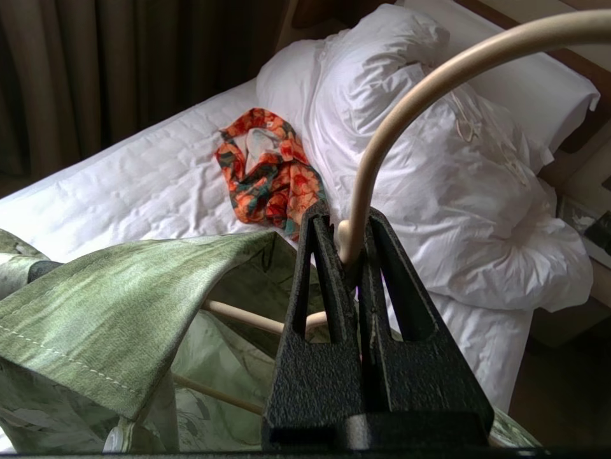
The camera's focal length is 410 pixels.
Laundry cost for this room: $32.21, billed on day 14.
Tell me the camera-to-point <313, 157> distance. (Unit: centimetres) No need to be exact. 112
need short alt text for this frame Green garment and hanger above a messy bed
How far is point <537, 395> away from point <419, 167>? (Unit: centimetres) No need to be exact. 132
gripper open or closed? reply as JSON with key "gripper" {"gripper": "closed"}
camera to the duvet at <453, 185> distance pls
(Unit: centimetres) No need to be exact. 99
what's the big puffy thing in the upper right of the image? It's a bunched-up white duvet.
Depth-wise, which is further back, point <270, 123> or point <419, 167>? point <270, 123>
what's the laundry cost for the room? $32.21
